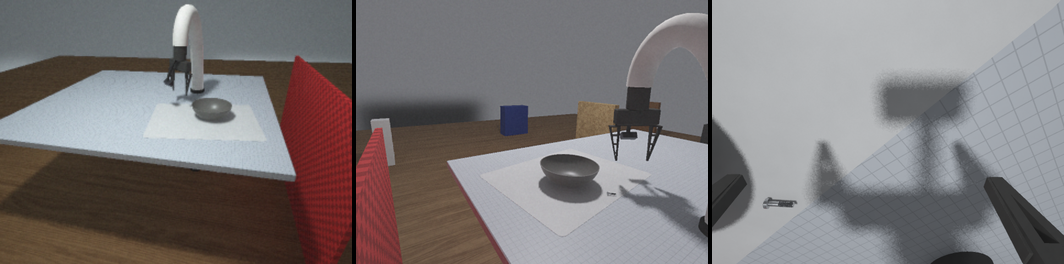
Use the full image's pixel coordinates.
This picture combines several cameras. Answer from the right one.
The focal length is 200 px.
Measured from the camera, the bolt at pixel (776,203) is 187 mm away.
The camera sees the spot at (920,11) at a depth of 114 mm.
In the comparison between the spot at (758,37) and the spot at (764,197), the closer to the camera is the spot at (758,37).
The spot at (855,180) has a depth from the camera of 183 mm.
